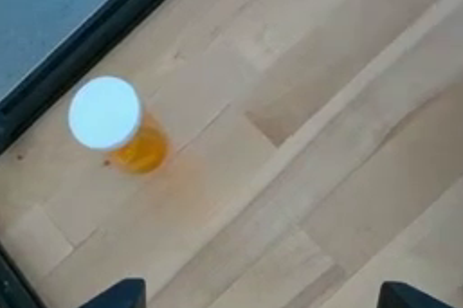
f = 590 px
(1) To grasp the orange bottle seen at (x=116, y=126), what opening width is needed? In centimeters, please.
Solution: Around 3.8 centimeters, I'd say.
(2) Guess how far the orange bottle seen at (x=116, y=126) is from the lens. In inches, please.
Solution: Roughly 13.6 inches from the viewpoint.
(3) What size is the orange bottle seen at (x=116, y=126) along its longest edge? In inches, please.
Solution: I'd say 2.8 inches.
